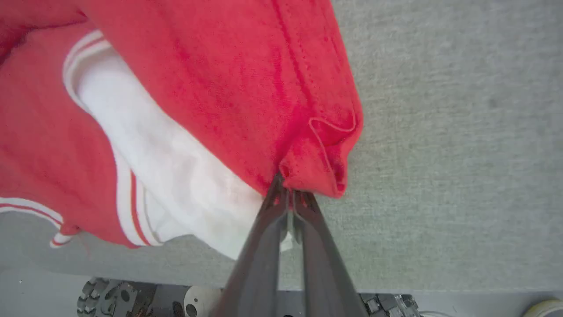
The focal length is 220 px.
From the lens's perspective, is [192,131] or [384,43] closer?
[384,43]

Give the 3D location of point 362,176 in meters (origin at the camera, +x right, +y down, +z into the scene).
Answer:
(0.037, 0.009, 0.099)

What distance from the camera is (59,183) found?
0.486 feet

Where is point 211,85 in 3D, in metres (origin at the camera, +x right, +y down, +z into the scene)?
(-0.032, -0.032, 0.097)

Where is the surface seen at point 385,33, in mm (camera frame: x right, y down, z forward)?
(39, -47, 82)

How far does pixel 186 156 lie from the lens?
0.347ft

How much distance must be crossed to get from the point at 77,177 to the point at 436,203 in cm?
21.0

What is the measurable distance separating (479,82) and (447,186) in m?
0.043

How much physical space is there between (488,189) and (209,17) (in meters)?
0.133

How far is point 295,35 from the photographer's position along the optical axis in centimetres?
8.6

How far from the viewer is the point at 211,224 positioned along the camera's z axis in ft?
0.356

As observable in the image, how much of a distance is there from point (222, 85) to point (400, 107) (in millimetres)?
75

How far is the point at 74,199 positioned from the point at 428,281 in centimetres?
22.6

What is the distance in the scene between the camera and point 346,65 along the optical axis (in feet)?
0.284

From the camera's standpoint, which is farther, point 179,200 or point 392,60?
point 179,200

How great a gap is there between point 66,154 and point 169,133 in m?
0.094

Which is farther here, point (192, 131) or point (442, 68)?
point (192, 131)

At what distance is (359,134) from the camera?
0.091m

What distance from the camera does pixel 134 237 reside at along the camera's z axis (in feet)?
0.430

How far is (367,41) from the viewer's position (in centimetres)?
8.4

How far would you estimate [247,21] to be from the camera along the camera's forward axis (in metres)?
0.085
